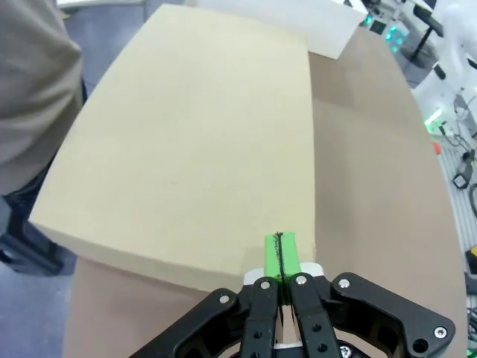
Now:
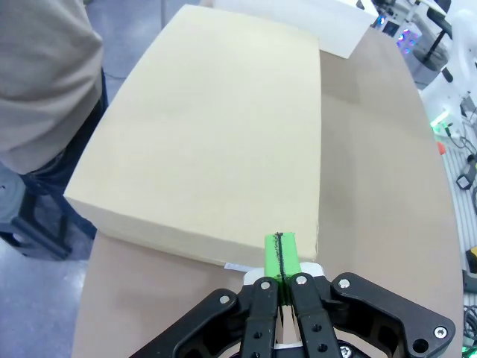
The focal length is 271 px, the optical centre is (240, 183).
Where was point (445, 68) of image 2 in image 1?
[437, 66]
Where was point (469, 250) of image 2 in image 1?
[469, 251]
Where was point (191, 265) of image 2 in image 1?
[178, 290]
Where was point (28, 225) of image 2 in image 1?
[18, 242]
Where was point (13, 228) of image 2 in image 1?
[2, 245]
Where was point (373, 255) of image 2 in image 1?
[372, 267]
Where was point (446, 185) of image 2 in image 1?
[443, 185]
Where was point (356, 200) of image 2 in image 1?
[353, 210]
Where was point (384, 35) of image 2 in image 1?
[373, 34]
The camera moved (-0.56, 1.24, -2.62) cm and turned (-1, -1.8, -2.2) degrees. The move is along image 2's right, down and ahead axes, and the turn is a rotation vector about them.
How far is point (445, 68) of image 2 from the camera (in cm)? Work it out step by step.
Match in image 1: (437, 66)
Lens distortion: too large to triangulate
Depth by eye ≈ 58.5 cm
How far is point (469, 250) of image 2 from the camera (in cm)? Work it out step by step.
Match in image 1: (469, 251)
Lens distortion: too large to triangulate
Depth by eye ≈ 53.3 cm
